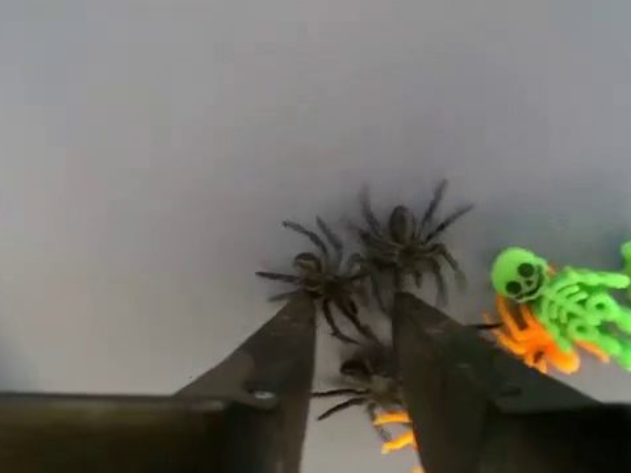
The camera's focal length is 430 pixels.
Say the depth of the green skeleton at (567, 305). about 9.8 cm
The spot at pixel (288, 252) vs the spot at pixel (458, 327), which is nearer the lens? the spot at pixel (458, 327)
How far does the spot at pixel (297, 204) lie from the point of view of this shot? about 10.4 cm
Using depth, how far is the spot at pixel (377, 315) from the green skeleton at (567, 305)? about 4.2 cm
Please give distance of the spot at pixel (297, 204) from the spot at pixel (16, 65). about 7.5 cm
In three-dimensional space, how far apart are the spot at pixel (91, 187) and the spot at pixel (288, 252)? about 5.3 cm
Compute the depth of the spot at pixel (377, 315) in camera coordinates. about 10.4 cm
